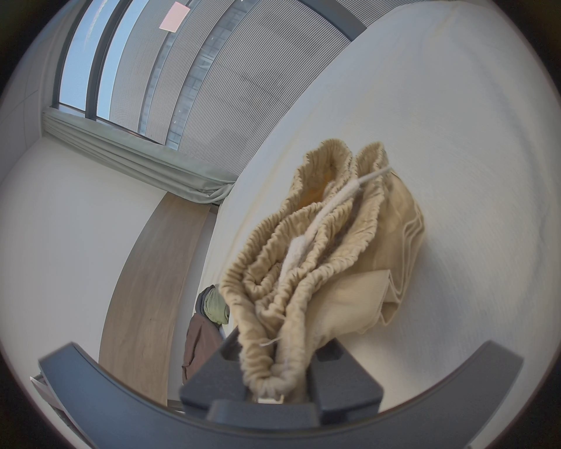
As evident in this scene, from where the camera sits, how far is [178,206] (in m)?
1.02

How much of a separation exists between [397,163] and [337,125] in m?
0.18

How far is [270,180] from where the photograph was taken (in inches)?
17.25

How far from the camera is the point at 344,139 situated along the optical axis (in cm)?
22.0

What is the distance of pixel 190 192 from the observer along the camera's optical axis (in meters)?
1.02

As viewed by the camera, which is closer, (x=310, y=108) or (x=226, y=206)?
(x=310, y=108)

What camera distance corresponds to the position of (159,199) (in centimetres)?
101.4

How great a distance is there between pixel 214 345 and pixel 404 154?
20.30 inches

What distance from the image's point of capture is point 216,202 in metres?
1.21

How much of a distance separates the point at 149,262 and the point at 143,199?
563mm

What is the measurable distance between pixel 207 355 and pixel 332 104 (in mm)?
718

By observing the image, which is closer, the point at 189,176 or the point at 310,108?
the point at 310,108

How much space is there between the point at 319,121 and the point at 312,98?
0.794 ft

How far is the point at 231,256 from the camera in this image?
0.47 metres

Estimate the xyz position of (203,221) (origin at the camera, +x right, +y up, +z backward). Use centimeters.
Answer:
(-58.4, 2.9, -109.2)

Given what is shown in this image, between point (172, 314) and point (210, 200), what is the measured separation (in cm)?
81.8

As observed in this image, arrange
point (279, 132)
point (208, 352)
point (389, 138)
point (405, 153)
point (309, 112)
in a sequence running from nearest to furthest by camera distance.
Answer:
point (405, 153) < point (389, 138) < point (208, 352) < point (309, 112) < point (279, 132)

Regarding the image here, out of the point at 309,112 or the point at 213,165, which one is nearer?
the point at 309,112

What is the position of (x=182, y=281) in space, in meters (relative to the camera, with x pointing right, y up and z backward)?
(-0.590, -0.337, -0.788)

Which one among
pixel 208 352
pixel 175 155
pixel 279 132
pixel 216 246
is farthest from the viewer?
pixel 175 155

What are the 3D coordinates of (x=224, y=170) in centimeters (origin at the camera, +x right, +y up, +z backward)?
(-42.0, 41.7, -108.4)

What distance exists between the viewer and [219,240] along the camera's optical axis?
28.26 inches

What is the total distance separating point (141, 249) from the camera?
2.380 ft
